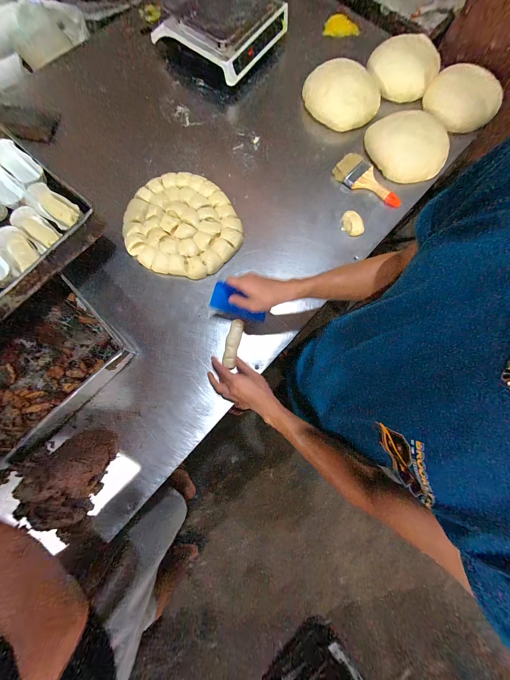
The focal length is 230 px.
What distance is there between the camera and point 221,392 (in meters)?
0.536

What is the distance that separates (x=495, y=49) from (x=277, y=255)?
1109mm

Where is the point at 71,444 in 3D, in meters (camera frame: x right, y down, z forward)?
(-0.409, 0.232, 0.514)

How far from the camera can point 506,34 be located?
0.781 meters

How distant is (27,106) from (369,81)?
1114 mm

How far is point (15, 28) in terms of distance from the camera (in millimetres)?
1427

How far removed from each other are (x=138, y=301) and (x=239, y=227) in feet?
1.113

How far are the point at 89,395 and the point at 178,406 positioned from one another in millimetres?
209

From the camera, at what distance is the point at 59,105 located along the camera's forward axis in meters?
0.726

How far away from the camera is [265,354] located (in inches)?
23.00

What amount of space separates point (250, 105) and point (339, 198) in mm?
564

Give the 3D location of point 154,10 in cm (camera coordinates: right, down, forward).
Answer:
(-38.4, -126.0, 88.3)

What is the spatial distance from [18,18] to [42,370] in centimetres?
236.8

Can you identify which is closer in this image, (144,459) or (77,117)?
(144,459)

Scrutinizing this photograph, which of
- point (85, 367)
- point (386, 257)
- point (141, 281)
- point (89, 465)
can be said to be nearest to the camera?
point (386, 257)

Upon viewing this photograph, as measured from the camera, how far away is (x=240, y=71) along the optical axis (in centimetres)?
77.0

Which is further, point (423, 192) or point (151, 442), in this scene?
point (423, 192)

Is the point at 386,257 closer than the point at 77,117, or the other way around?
the point at 386,257

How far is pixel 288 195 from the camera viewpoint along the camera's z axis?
0.688 m

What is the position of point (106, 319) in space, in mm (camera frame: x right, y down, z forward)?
(-374, -52, 583)

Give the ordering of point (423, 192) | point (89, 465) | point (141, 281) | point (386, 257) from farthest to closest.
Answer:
point (423, 192) → point (141, 281) → point (89, 465) → point (386, 257)

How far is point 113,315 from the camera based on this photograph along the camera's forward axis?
0.591 meters

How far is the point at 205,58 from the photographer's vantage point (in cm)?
74.5
